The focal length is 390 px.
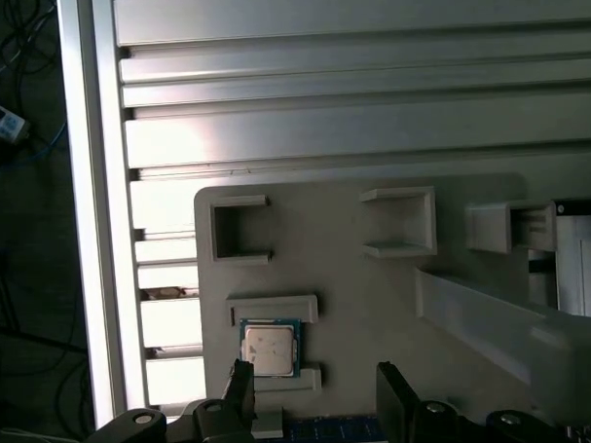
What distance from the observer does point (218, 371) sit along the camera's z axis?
0.25 metres

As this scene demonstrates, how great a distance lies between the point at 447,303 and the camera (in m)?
0.21

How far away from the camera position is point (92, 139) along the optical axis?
0.816 ft

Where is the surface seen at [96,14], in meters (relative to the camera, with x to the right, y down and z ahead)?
(-0.129, -0.134, 0.248)

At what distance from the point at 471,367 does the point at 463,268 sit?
0.07m

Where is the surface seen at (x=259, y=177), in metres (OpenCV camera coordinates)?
(-0.024, -0.029, 0.256)

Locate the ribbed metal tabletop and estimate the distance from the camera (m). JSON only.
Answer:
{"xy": [370, 88], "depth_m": 0.256}

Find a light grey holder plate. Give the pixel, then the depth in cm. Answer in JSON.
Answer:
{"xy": [370, 302], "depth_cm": 25.2}

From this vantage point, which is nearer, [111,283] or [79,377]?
[111,283]

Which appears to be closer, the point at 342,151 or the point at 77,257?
the point at 342,151

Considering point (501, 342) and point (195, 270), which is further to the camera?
point (195, 270)

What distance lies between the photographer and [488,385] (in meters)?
0.26

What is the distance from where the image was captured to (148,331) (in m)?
0.25

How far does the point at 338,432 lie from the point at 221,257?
0.435ft

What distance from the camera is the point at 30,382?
1072mm

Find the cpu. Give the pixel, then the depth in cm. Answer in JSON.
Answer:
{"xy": [269, 348], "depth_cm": 23.6}

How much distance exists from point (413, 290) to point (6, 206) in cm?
120.7

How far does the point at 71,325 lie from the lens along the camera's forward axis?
107.8cm

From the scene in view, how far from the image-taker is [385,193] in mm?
211
